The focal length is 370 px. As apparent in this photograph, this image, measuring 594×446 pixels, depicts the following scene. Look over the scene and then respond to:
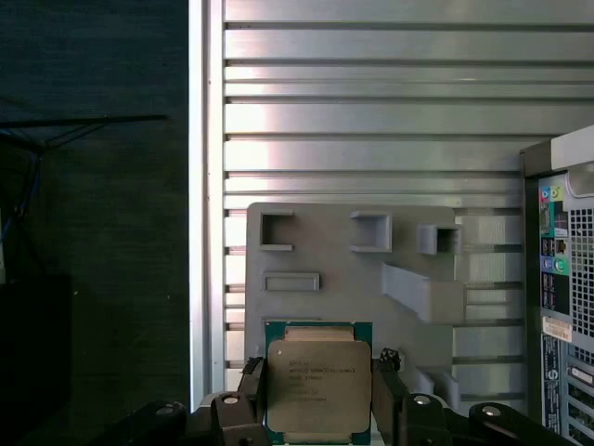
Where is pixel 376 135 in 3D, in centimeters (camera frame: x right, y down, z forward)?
(8.5, -9.8, 39.0)

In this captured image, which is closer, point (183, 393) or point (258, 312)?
point (258, 312)

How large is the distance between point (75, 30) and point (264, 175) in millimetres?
1246

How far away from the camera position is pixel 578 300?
325mm

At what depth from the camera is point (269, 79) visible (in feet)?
1.28

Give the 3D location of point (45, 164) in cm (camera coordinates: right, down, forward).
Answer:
(-83.5, -21.0, 121.1)

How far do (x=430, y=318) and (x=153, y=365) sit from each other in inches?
46.28

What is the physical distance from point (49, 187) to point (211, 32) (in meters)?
1.10

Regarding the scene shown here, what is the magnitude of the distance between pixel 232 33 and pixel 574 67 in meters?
0.37

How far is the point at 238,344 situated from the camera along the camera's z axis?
385 millimetres

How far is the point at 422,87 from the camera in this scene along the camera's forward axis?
1.278ft

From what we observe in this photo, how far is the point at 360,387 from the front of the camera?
0.15 m

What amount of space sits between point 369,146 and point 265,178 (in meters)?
0.12

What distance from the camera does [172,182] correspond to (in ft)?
3.96

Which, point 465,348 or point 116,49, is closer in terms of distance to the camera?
point 465,348

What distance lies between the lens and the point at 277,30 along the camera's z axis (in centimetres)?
38.8

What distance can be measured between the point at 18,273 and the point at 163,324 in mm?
513

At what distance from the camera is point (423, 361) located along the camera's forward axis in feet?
1.26

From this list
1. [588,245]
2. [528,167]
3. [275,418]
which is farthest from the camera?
[528,167]

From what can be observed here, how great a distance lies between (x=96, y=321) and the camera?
120.2 centimetres

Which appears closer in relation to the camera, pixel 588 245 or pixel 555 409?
pixel 588 245

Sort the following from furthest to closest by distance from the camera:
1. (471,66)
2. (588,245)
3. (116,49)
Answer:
1. (116,49)
2. (471,66)
3. (588,245)

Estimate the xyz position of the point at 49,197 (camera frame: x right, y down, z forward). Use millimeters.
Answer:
(-818, -102, 1209)
